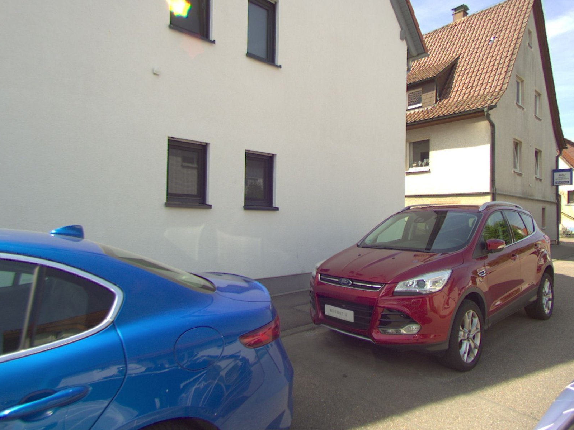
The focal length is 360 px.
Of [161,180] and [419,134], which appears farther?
[419,134]

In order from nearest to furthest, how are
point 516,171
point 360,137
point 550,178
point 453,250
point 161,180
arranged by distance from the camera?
point 453,250, point 161,180, point 360,137, point 516,171, point 550,178

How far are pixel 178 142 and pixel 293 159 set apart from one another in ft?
7.32

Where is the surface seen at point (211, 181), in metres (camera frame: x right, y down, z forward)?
(-1.22, -0.51, 5.71)

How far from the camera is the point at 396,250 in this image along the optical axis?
4057 mm

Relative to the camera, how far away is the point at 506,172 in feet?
44.5

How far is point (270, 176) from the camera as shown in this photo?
658 cm

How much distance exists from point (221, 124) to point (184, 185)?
1145 mm

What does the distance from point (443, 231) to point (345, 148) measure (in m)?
2.71

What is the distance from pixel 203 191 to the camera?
18.9ft

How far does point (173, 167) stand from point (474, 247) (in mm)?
4217

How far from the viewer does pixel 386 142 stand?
8724 mm

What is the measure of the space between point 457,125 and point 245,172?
10.7m

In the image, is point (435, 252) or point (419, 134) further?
point (419, 134)

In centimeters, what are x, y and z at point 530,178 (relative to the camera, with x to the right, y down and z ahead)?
(1051, -150, 1527)

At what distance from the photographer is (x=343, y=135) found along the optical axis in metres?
7.69

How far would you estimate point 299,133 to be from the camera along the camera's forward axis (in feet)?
22.6

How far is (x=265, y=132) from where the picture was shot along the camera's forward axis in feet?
21.0

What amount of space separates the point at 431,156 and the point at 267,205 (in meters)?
10.2

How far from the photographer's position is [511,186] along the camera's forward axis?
45.6 feet

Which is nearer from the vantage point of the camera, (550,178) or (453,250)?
(453,250)

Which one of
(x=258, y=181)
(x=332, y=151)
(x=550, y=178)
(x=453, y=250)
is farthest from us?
(x=550, y=178)

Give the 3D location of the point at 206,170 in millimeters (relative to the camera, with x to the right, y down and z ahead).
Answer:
(-1290, -682, 5717)
